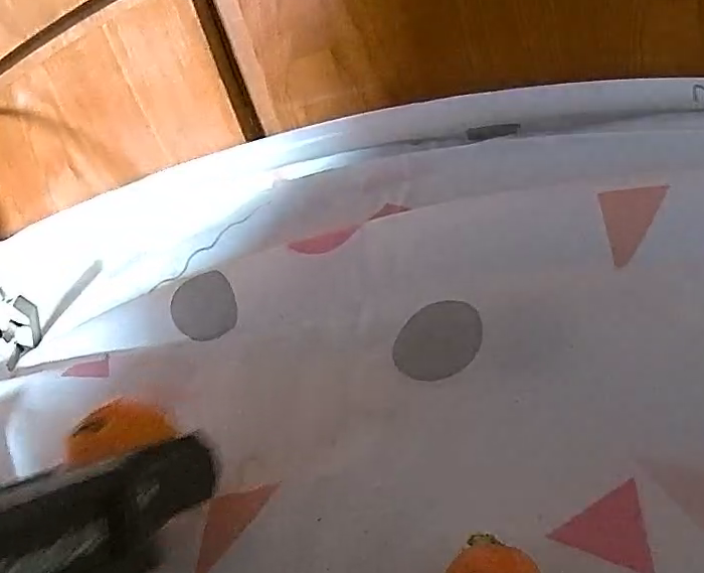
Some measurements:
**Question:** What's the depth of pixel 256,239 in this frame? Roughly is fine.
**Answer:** 296 mm.

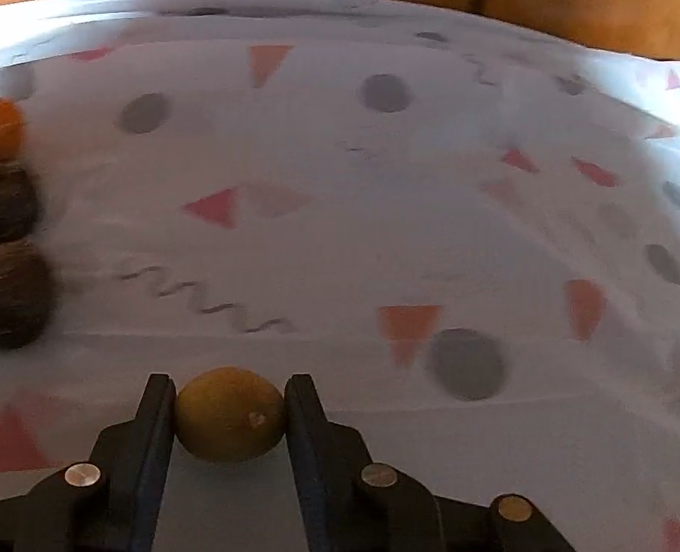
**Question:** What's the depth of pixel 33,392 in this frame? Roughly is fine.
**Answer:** 117 mm.

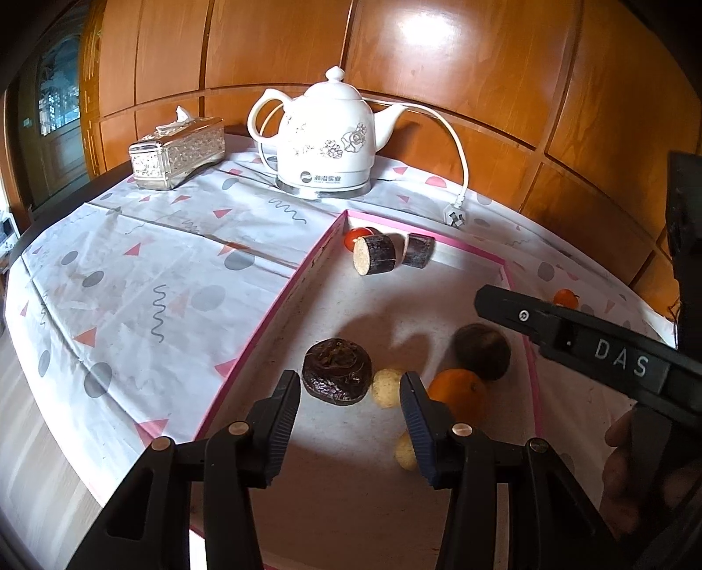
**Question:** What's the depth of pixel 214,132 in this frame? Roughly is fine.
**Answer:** 380 mm.

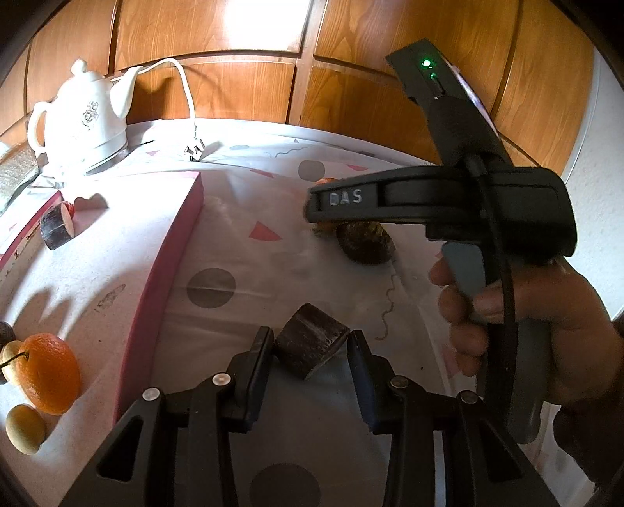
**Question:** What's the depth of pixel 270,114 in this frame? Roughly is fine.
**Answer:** 337 mm.

